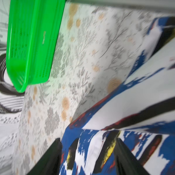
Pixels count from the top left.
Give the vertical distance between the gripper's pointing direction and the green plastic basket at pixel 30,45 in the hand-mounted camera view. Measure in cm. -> up 6.3 cm
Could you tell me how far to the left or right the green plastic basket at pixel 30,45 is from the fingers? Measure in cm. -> left 16.1 cm
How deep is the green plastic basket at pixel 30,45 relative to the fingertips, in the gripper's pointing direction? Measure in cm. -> 22.9 cm
